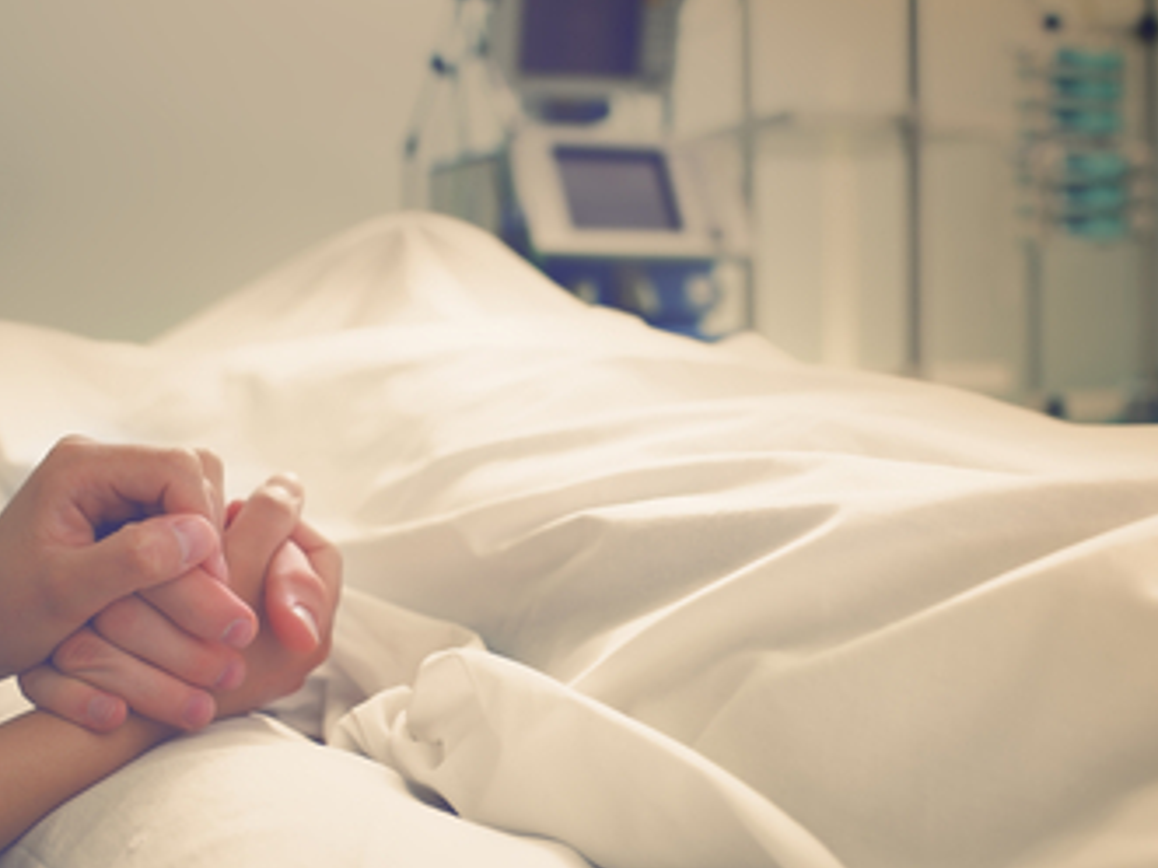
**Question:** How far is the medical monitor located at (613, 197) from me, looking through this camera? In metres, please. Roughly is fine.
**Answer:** 1.89 metres

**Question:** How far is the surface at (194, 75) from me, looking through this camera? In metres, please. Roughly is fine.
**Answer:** 2.36 metres

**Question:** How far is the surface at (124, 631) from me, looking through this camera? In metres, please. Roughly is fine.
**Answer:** 0.63 metres

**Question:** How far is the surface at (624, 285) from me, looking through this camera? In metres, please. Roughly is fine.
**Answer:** 1.88 metres

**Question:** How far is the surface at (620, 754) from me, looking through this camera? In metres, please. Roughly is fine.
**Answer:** 0.48 metres

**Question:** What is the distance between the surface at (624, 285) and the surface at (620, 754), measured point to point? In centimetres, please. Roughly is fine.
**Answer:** 147 centimetres

